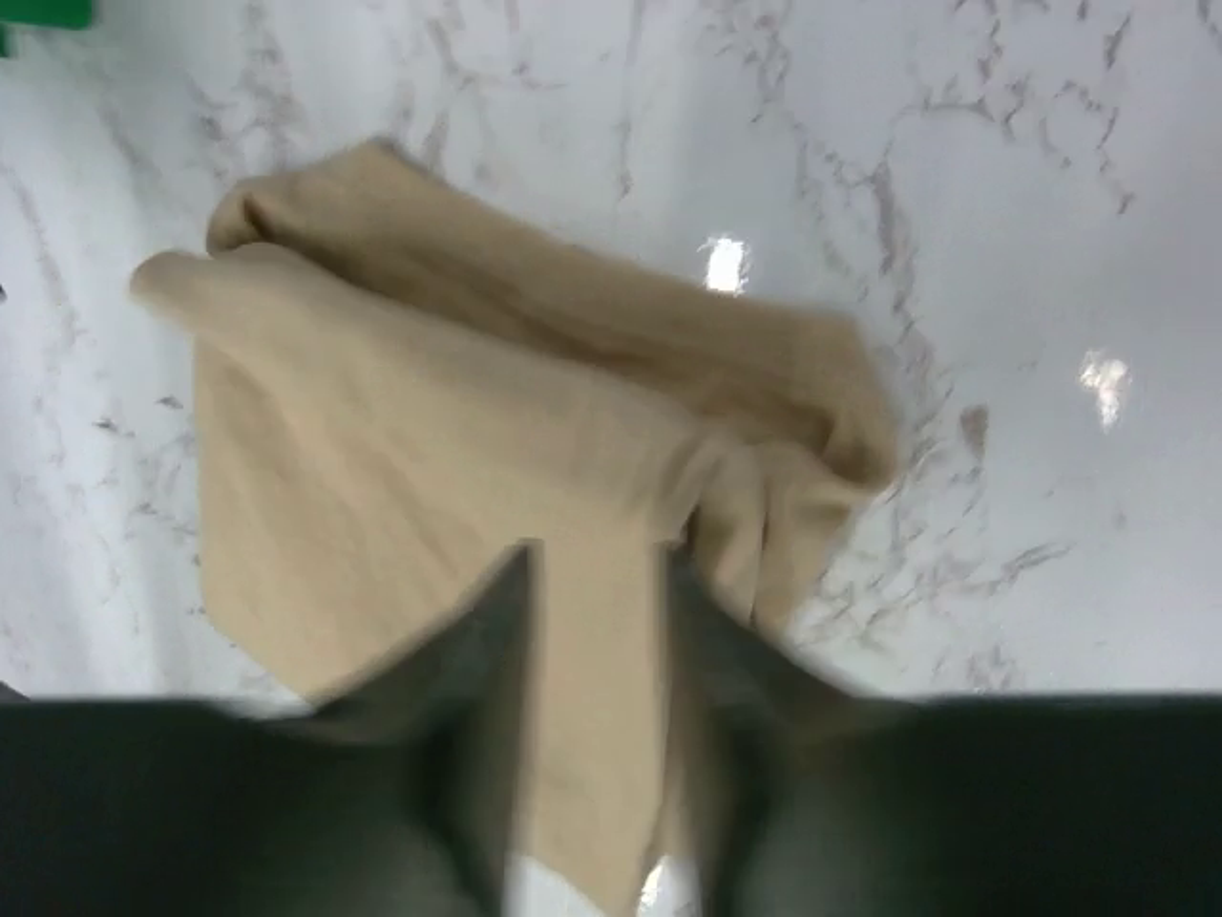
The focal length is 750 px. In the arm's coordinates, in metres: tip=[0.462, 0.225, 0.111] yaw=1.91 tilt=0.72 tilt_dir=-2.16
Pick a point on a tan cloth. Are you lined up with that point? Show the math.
Tan cloth: pixel (434, 383)
Where the gripper would land if it went straight down: (717, 463)
Error right in the picture: about -0.090 m
Error up in the picture: about 0.017 m
Picture right, in the arm's axes = (cos(yaw), sin(yaw)) = (cos(1.91), sin(1.91)) = (-0.333, 0.943)
Picture up, in the arm's axes = (-sin(yaw), cos(yaw)) = (-0.943, -0.333)
Move = error right * picture right + error up * picture up = -0.090 * (-0.333, 0.943) + 0.017 * (-0.943, -0.333) = (0.014, -0.091) m
New position = tip + move = (0.462, 0.225) + (0.014, -0.091) = (0.476, 0.134) m
Distance to move = sqrt(0.014^2 + (-0.091)^2) = 0.092 m
Lined up (within 0.02 m)? 0.092 >= 0.02, so no
